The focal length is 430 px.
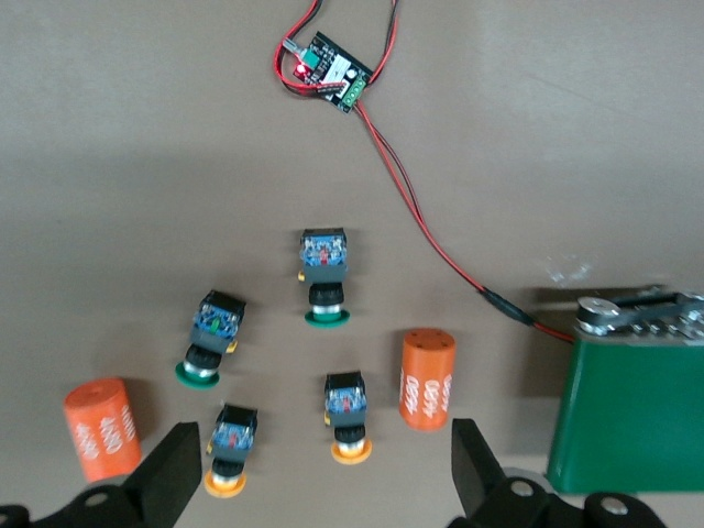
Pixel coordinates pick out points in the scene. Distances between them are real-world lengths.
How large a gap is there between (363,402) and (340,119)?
9.49 inches

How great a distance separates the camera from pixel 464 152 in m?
0.339

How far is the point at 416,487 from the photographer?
17.79 inches

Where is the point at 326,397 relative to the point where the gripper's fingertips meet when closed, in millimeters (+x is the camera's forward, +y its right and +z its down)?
(218, -16, 53)

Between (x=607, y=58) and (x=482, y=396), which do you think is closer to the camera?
(x=607, y=58)

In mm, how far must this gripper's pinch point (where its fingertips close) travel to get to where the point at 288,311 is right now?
222

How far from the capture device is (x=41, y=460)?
1.373 ft

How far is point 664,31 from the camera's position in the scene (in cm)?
31.7

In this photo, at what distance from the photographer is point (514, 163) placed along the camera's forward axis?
0.344 meters

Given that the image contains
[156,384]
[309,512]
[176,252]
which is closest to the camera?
[176,252]

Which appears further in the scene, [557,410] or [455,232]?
[557,410]

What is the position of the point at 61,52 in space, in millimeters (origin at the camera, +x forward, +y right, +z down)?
(302, -210, -155)

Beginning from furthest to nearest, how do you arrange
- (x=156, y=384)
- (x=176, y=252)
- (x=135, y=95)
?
(x=156, y=384), (x=176, y=252), (x=135, y=95)

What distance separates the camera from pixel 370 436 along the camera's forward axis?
42.8 cm

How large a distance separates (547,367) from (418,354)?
0.145 metres

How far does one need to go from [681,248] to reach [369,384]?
1.005 feet

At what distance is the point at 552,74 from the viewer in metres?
0.323

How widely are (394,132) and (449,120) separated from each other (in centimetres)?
4.4

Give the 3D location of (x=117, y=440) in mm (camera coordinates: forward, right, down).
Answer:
(370, -209, 151)

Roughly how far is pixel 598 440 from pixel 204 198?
1.257ft

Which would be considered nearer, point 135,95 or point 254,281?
point 135,95

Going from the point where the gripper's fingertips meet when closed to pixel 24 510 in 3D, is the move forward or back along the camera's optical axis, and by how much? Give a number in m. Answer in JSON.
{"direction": "back", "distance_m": 0.065}

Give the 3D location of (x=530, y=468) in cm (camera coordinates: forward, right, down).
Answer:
(44.9, 18.6, 21.2)

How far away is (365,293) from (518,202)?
0.150 meters

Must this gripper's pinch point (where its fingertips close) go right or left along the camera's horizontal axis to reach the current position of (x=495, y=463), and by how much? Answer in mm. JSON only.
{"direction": "right", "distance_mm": 50}

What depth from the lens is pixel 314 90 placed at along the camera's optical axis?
1.032 feet

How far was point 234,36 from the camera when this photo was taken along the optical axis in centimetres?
30.4
